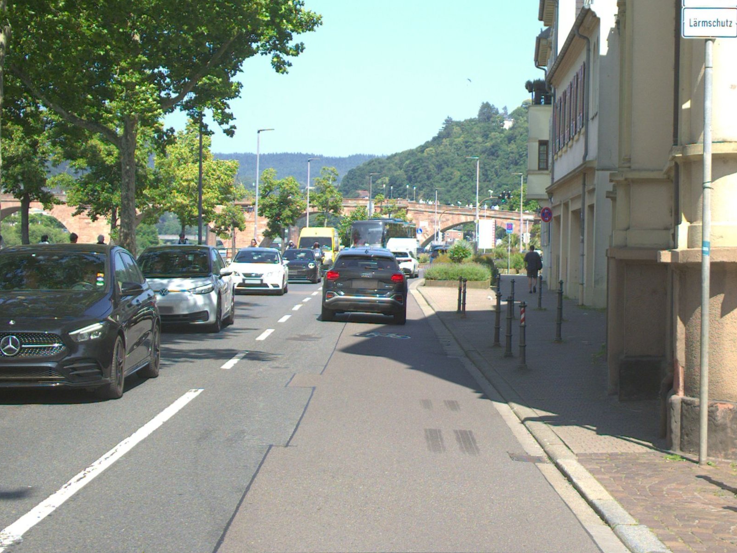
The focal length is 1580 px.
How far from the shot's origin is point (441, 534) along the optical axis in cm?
896

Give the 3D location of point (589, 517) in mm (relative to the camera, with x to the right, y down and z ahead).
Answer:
(1348, 1459, 9636)

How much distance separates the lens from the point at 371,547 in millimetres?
8392

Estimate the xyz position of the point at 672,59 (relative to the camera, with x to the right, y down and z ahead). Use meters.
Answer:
(3.13, -2.21, 16.23)

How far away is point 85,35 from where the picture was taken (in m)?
35.7

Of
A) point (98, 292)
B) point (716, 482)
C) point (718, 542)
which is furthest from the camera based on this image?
point (98, 292)

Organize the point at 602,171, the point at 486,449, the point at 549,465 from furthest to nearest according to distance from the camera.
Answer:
the point at 602,171
the point at 486,449
the point at 549,465

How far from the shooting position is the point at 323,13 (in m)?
43.8

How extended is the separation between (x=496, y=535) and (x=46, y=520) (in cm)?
250

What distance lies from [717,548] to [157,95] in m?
36.4

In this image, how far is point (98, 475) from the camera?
10538 millimetres

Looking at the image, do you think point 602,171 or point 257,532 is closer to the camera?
point 257,532

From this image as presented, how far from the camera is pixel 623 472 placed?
1149cm

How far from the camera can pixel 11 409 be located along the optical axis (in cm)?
1491

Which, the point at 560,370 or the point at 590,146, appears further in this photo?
the point at 590,146

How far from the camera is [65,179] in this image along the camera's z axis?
228 feet

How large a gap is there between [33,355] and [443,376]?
6.52 metres

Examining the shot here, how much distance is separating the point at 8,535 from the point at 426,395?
363 inches

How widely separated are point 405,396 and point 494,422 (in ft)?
7.68

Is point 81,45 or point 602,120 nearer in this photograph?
point 81,45

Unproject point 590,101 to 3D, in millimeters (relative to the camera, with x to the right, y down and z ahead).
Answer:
(6893, -5392, 48925)

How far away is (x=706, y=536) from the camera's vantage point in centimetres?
888

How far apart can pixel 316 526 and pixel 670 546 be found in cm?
198
